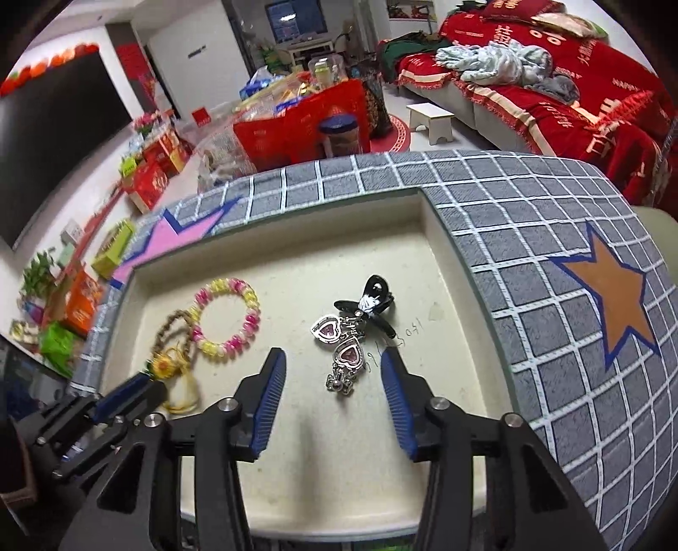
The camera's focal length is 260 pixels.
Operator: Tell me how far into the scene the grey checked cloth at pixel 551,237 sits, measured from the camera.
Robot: It's roughly 0.172 m from the lens.
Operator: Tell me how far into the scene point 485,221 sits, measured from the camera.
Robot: It's roughly 0.197 m from the lens.
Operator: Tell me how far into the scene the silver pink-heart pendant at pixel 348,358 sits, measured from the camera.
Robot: It's roughly 0.150 m from the lens.
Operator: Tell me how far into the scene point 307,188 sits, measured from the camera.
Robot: It's roughly 0.277 m from the lens.
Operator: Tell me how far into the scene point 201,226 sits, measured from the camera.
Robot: It's roughly 0.287 m from the lens.
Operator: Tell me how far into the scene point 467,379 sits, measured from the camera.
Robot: It's roughly 0.132 m from the lens.
